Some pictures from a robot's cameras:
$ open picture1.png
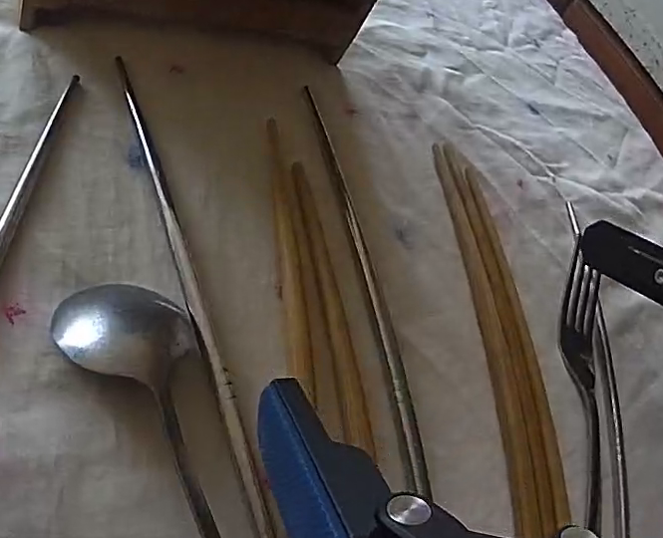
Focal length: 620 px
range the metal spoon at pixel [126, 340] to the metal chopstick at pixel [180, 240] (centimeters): 4.1
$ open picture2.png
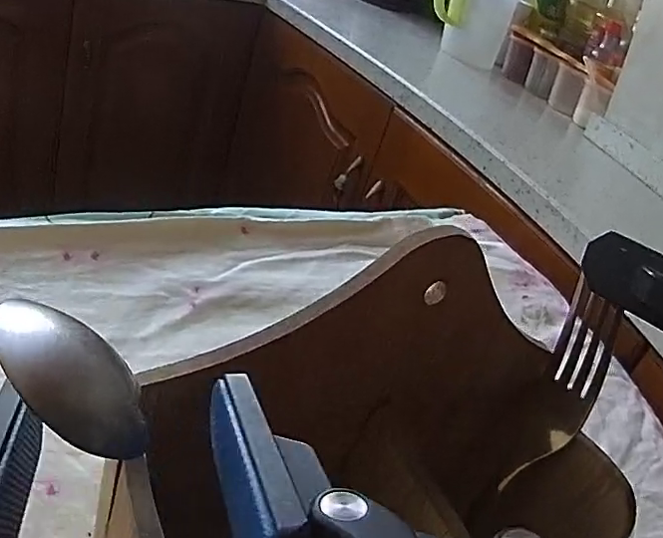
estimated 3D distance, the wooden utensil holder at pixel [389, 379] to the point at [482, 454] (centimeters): 5.5
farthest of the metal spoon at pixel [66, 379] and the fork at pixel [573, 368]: fork
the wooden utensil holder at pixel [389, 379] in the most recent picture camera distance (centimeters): 15.7
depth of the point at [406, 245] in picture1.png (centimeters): 22.1
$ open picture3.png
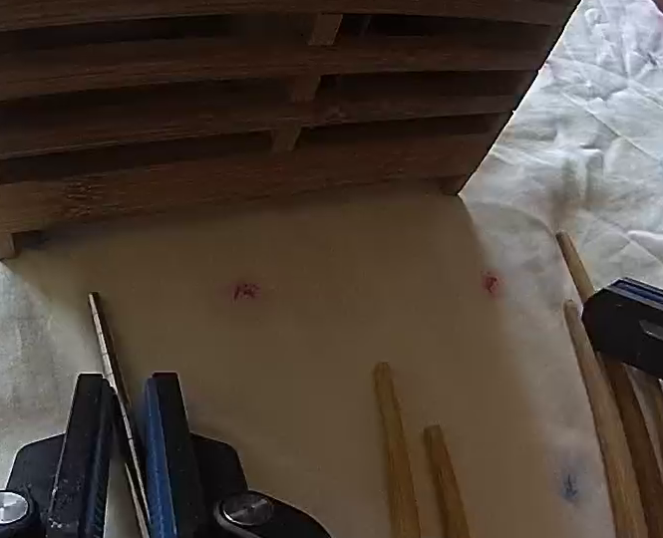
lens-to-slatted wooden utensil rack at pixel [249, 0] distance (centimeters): 9.9
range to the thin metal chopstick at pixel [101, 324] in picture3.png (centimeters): 12.9
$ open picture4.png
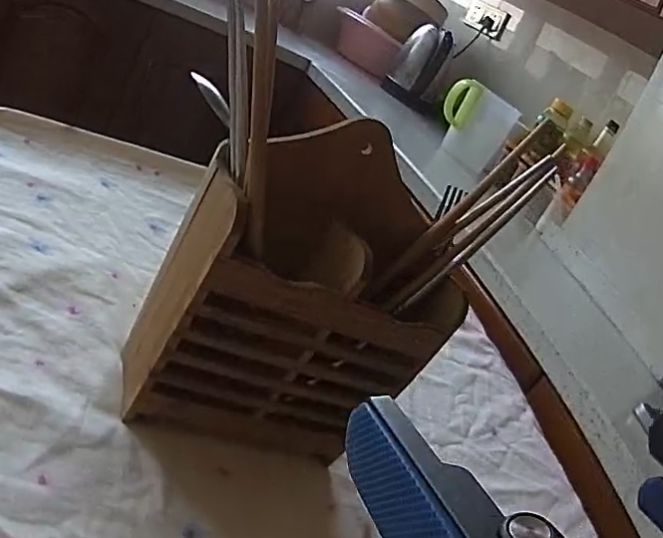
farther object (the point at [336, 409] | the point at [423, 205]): point at [423, 205]
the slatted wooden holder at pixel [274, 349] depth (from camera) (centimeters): 30.4
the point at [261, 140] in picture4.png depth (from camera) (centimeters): 25.6
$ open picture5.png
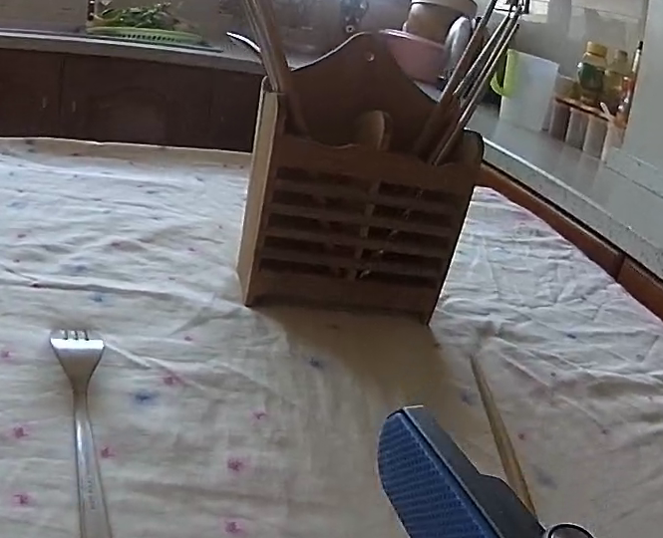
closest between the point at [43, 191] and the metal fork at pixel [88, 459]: metal fork at pixel [88, 459]
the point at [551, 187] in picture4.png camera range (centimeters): 114.6
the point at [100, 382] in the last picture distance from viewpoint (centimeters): 28.8
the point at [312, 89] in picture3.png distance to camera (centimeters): 12.6
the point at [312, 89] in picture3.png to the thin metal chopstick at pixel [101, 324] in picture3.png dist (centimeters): 6.9
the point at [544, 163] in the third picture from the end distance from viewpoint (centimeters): 21.7
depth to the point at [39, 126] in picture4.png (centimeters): 48.3
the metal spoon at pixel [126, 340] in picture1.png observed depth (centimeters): 14.2
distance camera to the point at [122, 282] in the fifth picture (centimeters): 38.8
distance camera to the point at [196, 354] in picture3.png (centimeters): 13.5
